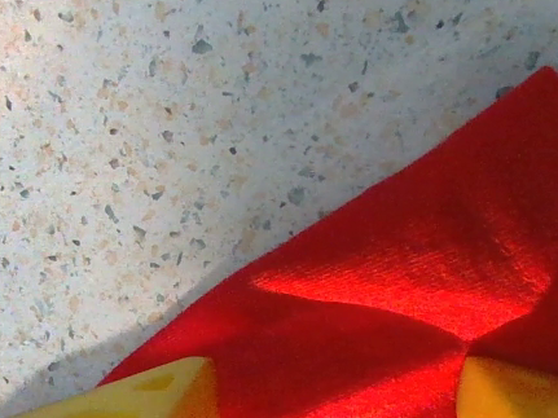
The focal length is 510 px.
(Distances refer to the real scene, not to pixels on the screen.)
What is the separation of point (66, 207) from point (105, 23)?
4.5 cm

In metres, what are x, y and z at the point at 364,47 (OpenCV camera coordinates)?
(0.015, -0.028, 0.086)

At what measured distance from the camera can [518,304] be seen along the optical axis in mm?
78

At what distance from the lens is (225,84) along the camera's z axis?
10.0cm

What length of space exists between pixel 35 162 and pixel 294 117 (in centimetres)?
7.0

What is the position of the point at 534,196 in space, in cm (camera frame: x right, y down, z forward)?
(3.9, -0.2, 7.4)

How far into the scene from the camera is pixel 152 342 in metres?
0.12

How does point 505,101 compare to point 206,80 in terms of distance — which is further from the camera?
point 206,80

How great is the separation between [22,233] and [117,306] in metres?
0.03

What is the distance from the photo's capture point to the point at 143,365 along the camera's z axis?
0.390 feet

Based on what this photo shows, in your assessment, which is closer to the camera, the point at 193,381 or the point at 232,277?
the point at 193,381

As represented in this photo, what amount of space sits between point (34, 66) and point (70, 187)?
29mm

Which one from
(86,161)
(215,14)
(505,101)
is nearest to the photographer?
(505,101)

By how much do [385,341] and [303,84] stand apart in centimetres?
4.9

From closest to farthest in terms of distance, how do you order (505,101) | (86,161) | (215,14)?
(505,101)
(215,14)
(86,161)

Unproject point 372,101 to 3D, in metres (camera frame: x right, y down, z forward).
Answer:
(0.016, -0.019, 0.088)

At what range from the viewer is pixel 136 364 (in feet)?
0.40

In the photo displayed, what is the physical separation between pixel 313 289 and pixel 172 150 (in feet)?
0.14

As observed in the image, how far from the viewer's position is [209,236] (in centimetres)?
11.0

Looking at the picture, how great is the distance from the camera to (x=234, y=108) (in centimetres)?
10.1

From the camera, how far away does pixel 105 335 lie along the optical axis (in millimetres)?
131

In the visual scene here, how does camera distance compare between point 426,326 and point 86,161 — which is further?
point 86,161

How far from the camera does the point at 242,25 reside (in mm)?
96
